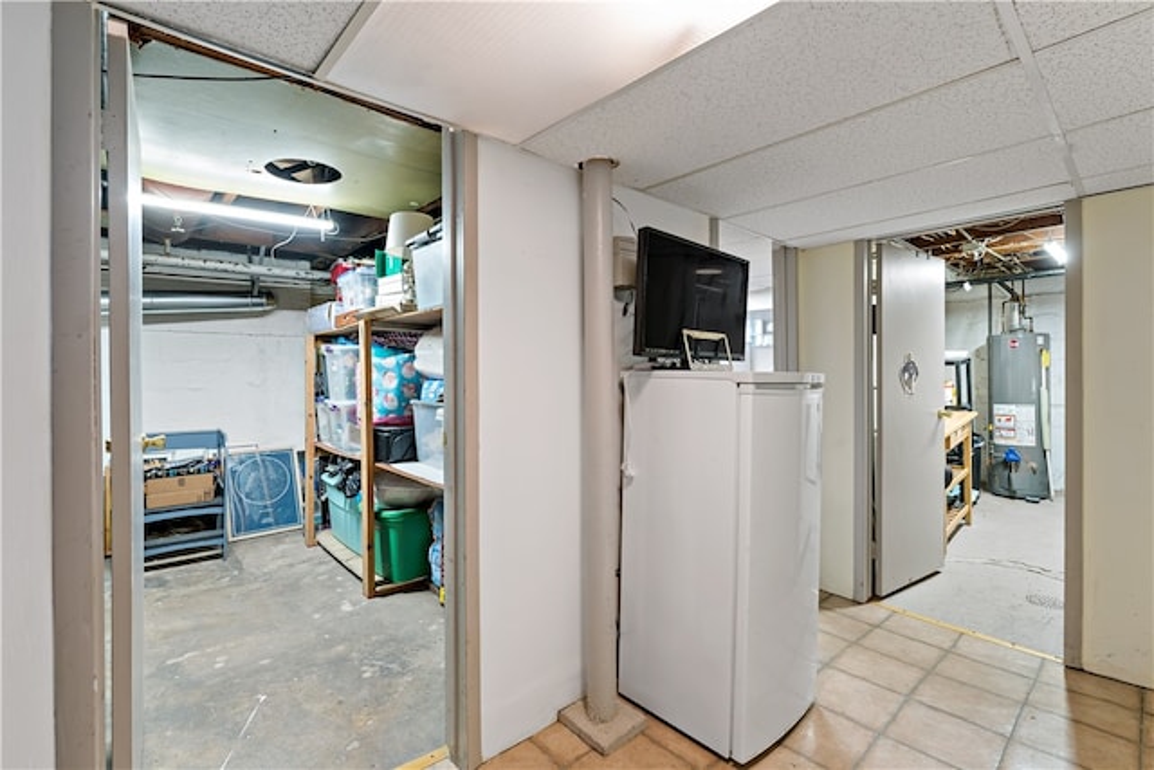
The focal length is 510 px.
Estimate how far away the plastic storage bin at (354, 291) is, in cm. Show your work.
Opposite edges: (357, 267), (357, 309)
Actual size: about 27.7 cm
Apparent size = 309 - 267 = 42 px
Distance = focal length * actual size / apparent size = 510 * 27.7 / 42 = 336.4 cm
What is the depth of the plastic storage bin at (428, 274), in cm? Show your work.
Opposite edges: (427, 243), (432, 308)
Actual size: about 32.2 cm
Apparent size = sqrt((432 - 427)^2 + (308 - 243)^2) = 65 px
Distance = focal length * actual size / apparent size = 510 * 32.2 / 65 = 252.6 cm
